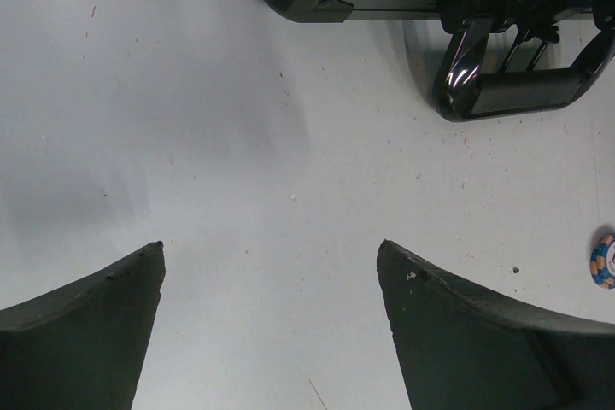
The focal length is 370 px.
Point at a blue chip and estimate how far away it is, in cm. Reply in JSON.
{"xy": [611, 264], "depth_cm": 28.1}
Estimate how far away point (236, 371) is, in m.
0.183
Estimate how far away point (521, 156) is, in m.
0.251
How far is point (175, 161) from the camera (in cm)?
17.1
